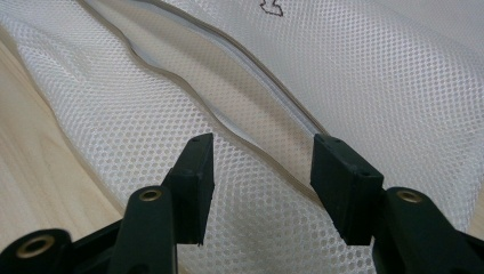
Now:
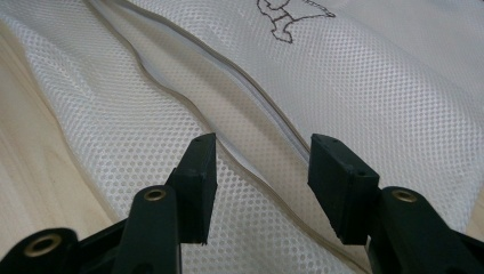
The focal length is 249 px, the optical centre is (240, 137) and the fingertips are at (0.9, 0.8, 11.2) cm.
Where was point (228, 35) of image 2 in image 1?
[215, 8]
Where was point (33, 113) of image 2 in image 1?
[26, 101]
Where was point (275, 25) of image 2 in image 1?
[264, 0]
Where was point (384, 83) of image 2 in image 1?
[381, 48]
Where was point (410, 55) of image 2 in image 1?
[407, 18]
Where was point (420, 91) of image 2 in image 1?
[421, 53]
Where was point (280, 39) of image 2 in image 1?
[269, 12]
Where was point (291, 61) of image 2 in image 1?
[283, 33]
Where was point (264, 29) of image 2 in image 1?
[252, 3]
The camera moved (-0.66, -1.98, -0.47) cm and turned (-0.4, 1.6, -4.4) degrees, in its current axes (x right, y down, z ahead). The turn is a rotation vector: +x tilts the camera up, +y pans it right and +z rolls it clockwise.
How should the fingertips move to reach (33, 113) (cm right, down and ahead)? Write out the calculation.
Same point in image 1: (26, 101)
Lens distortion: small
With the camera's turn undone = (26, 101) rotated by (0.4, -1.6, 4.4) degrees = (17, 81)
Shift in y = 81 - 113 = -32 px
Pixels from centre = 81 - 137 = -56 px
Depth = (focal length * move down - pixels from centre * move ahead) / shift = (249 * (-1.98) - (-56) * (-0.47)) / (-32) = (-493.02 - 26.32) / (-32) = -519.34 / (-32) = 16.2 cm
Right of the camera ≈ -13.7 cm
Down from the camera ≈ -1.6 cm
From the fingertips = (right, down, depth) - fingertips = (-13.7, -1.6, 16.2) - (0.9, 0.8, 11.2) = (-14.6, -2.4, 5.0) cm
If I closed now, would that point be between the fingertips? no
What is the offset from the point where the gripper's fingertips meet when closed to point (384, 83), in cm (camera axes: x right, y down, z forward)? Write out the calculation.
Same point in image 1: (381, 48)
Lens distortion: small
With the camera's turn undone = (381, 48) rotated by (0.4, -1.6, 4.4) degrees = (379, 58)
Shift in y = 58 - 83 = -25 px
Pixels from centre = 58 - 137 = -79 px
Depth = (focal length * move down - pixels from centre * move ahead) / shift = (249 * (-1.98) - (-79) * (-0.47)) / (-25) = (-493.02 - 37.13) / (-25) = -530.15 / (-25) = 21.2 cm
Right of the camera = (x - centre x) * depth / focal length = (384 - 240) * 21.2 / 249 = 12.3 cm
Down from the camera = (y - centre y) * depth / focal length = (83 - 137) * 21.2 / 249 = -4.6 cm
From the fingertips = (right, down, depth) - fingertips = (12.3, -4.6, 21.2) - (0.9, 0.8, 11.2) = (11.4, -5.4, 10.0) cm
If I closed now, would that point be between the fingertips? no
